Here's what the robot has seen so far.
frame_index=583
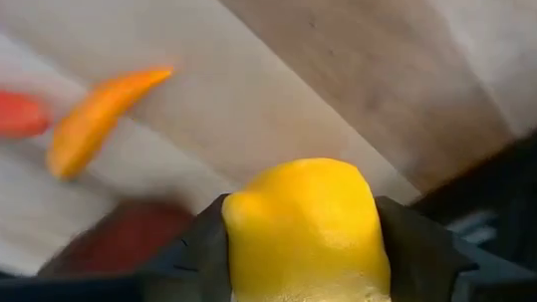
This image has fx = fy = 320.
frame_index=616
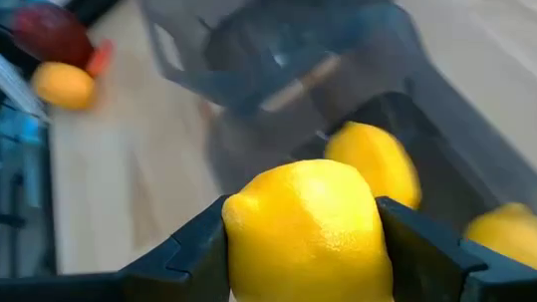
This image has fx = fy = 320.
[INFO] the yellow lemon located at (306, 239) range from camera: 8.2 centimetres
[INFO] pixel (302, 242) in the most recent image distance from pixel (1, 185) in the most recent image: 237.0 centimetres
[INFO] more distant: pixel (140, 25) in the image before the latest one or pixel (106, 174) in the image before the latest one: pixel (106, 174) in the image before the latest one
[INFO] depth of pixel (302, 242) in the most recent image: 8.2 centimetres
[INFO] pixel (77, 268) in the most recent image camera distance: 33.5 centimetres
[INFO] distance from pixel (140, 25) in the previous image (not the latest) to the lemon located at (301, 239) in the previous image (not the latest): 7.9 centimetres
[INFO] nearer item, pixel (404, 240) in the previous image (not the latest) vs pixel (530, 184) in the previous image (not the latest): pixel (404, 240) in the previous image (not the latest)
